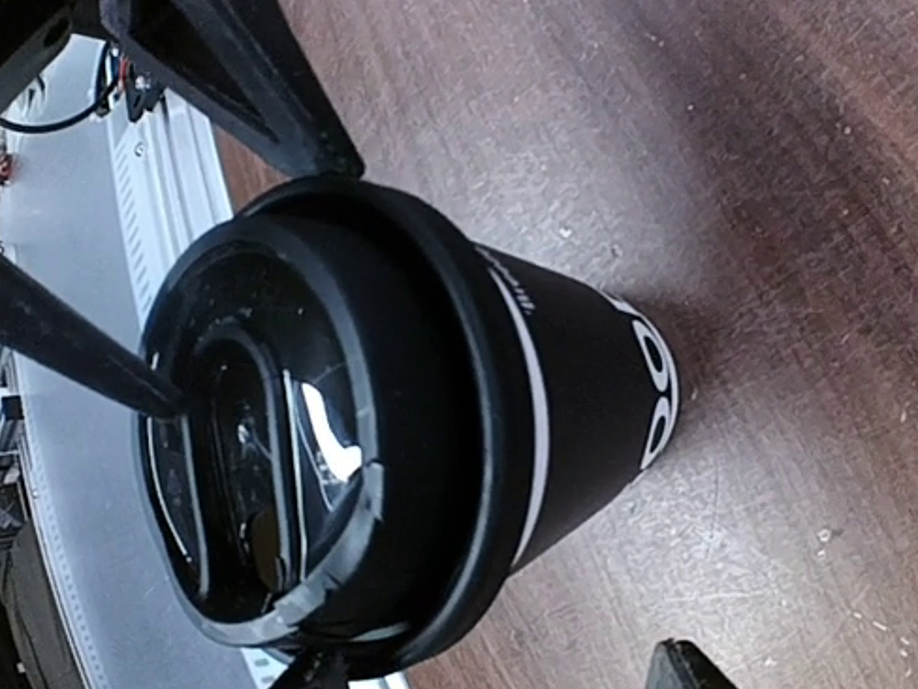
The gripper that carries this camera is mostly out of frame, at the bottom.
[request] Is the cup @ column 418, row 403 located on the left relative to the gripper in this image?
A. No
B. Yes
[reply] B. Yes
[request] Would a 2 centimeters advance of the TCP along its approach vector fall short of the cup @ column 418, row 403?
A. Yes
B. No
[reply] B. No
